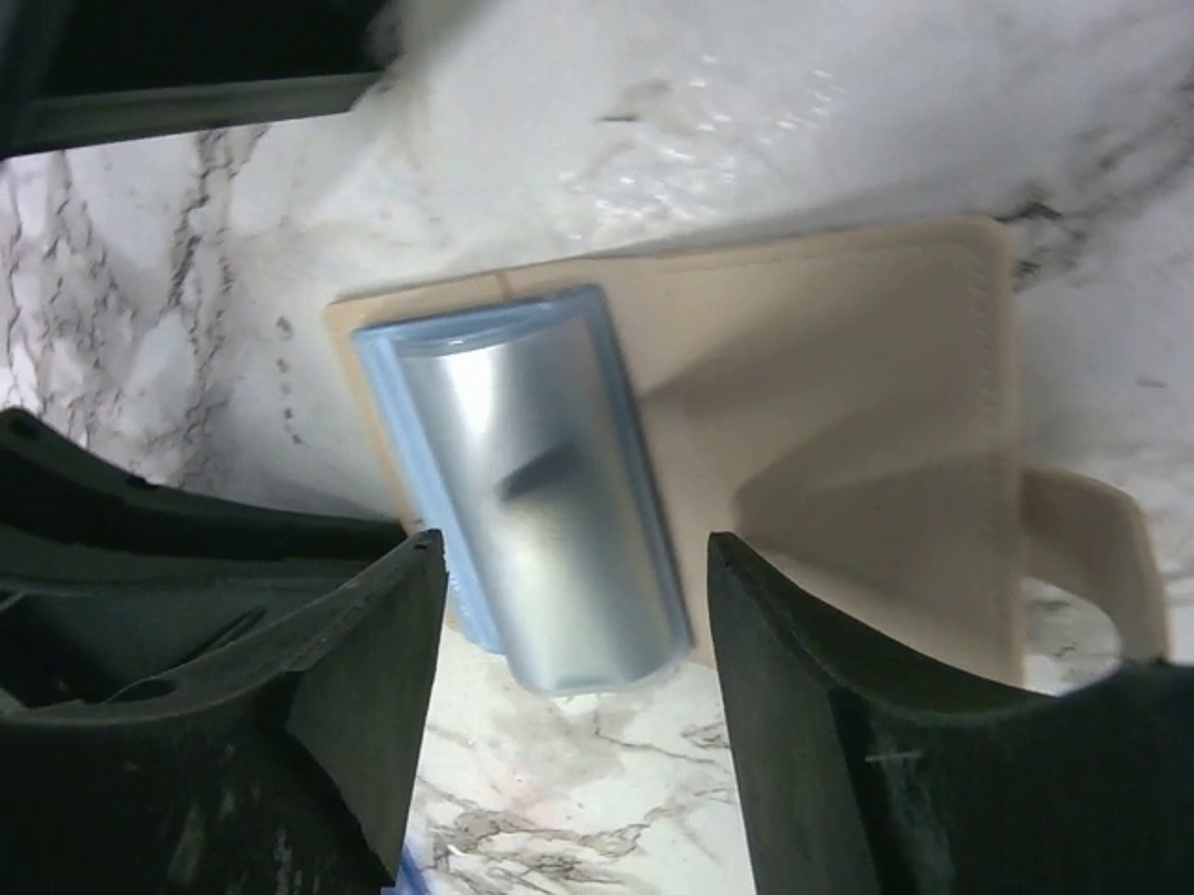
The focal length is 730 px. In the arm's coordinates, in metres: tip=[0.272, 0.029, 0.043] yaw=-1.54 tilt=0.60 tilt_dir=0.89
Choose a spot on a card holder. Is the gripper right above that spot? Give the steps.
Card holder: pixel (840, 429)
Where the gripper would land: (617, 501)
Error right in the picture: about 0.044 m
Error up in the picture: about 0.023 m
Picture right, in the arm's axes = (cos(yaw), sin(yaw)) = (cos(-1.54), sin(-1.54)) = (0.031, -1.000)
Picture up, in the arm's axes = (-sin(yaw), cos(yaw)) = (1.000, 0.031)
Move = error right * picture right + error up * picture up = 0.044 * (0.031, -1.000) + 0.023 * (1.000, 0.031) = (0.024, -0.043) m
Goal = tip + move = (0.272, 0.029) + (0.024, -0.043) = (0.296, -0.014) m
Length of the move = sqrt(0.024^2 + (-0.043)^2) = 0.049 m
Lined up (within 0.02 m)? 0.049 >= 0.02, so no
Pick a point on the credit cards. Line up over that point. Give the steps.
Credit cards: pixel (543, 487)
Where the gripper would land: (617, 501)
Error right in the picture: about -0.014 m
Error up in the picture: about 0.004 m
Picture right, in the arm's axes = (cos(yaw), sin(yaw)) = (cos(-1.54), sin(-1.54)) = (0.031, -1.000)
Picture up, in the arm's axes = (-sin(yaw), cos(yaw)) = (1.000, 0.031)
Move = error right * picture right + error up * picture up = -0.014 * (0.031, -1.000) + 0.004 * (1.000, 0.031) = (0.004, 0.014) m
Goal = tip + move = (0.272, 0.029) + (0.004, 0.014) = (0.276, 0.043) m
Length of the move = sqrt(0.004^2 + 0.014^2) = 0.015 m
Lined up before the move (within 0.02 m)? 0.015 < 0.02, so yes
